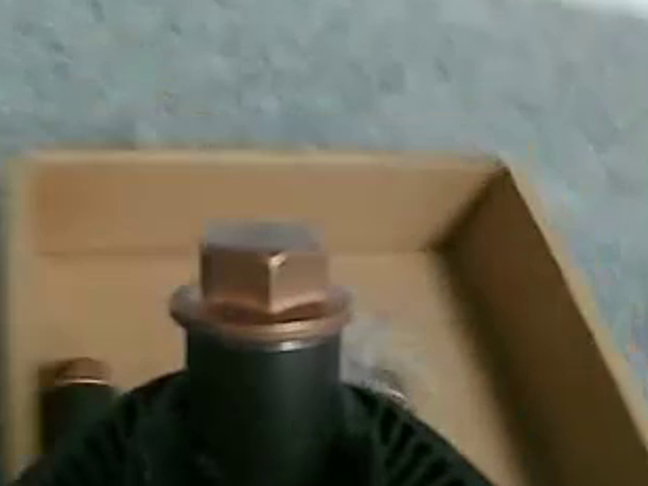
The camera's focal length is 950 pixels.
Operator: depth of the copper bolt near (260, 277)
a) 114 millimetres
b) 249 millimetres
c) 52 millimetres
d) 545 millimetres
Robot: a)
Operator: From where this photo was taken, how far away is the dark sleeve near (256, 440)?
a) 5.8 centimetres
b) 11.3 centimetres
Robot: b)
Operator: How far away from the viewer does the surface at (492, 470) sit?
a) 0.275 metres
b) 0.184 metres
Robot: a)
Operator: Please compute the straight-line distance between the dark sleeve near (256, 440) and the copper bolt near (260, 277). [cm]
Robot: 1.9 centimetres
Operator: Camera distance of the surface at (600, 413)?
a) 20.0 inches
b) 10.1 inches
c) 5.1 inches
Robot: b)
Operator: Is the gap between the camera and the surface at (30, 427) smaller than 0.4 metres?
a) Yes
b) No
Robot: a)
